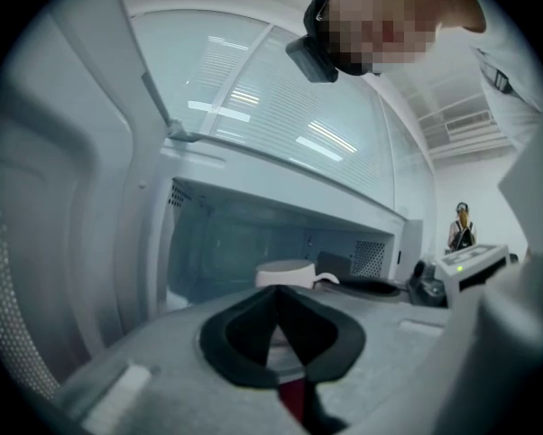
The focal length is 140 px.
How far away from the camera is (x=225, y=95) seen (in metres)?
0.381

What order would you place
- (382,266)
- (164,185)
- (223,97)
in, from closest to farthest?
(164,185)
(382,266)
(223,97)

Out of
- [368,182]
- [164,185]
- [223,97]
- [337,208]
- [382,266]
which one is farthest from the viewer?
[368,182]

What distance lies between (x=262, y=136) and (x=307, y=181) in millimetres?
415

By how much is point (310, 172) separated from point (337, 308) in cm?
10.9

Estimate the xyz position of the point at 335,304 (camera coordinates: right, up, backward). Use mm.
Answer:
(38, -51, -68)

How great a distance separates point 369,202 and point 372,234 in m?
0.110

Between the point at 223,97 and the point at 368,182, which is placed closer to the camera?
the point at 223,97

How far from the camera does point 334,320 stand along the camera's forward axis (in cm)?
5.4

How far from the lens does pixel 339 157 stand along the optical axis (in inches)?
22.98

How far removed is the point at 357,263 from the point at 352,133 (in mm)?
755

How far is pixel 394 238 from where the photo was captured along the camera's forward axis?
7.20 inches

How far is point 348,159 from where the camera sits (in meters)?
0.608

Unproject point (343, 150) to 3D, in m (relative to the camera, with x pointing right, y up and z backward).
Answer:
(0.358, 0.336, -0.597)

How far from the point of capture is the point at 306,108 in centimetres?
52.6

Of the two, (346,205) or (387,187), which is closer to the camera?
(346,205)

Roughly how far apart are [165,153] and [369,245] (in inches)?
12.53

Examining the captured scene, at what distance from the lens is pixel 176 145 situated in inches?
3.27

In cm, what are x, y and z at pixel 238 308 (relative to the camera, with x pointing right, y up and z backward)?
(-1.9, -5.2, -6.8)

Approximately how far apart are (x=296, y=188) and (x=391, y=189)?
1093mm

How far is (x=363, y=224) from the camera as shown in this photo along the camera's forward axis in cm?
15.3

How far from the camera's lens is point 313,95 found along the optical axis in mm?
552

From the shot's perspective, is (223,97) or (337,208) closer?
(337,208)
